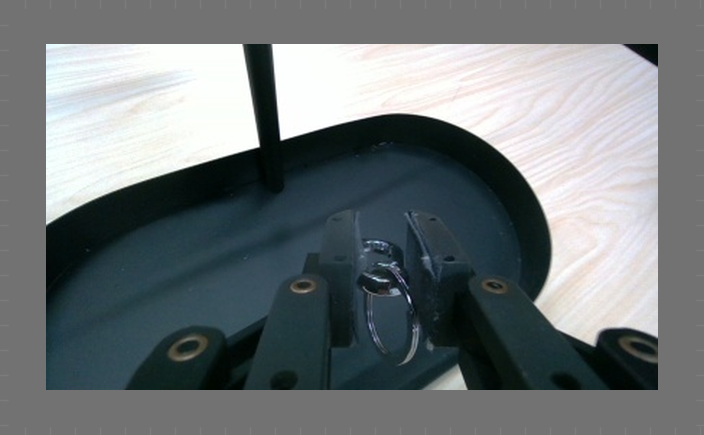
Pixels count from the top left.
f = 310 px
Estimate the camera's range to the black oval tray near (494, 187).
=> 235 mm.
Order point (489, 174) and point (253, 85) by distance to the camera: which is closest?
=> That would be point (253, 85).
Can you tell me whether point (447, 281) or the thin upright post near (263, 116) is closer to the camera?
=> Looks like point (447, 281).
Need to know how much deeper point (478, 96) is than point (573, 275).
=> Around 85 mm deeper.
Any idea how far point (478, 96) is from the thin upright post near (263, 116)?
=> Roughly 225 mm in a straight line.
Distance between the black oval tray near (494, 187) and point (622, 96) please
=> That's roughly 240 mm.
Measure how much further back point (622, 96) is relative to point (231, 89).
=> Roughly 84 mm.
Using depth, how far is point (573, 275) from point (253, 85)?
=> Just about 235 mm.
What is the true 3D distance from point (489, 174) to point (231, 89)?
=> Straight line: 215 mm.
